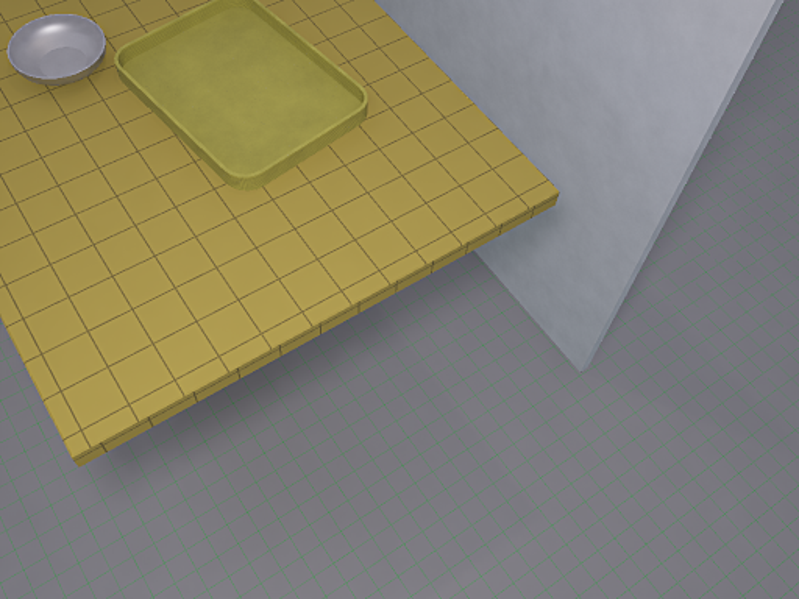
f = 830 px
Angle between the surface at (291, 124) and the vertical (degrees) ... 90
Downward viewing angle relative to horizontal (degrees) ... 58
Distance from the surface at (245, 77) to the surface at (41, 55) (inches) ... 11
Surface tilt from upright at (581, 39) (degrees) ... 0
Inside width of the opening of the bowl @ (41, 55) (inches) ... 5
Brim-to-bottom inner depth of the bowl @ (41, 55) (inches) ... 1
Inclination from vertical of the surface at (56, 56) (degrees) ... 89
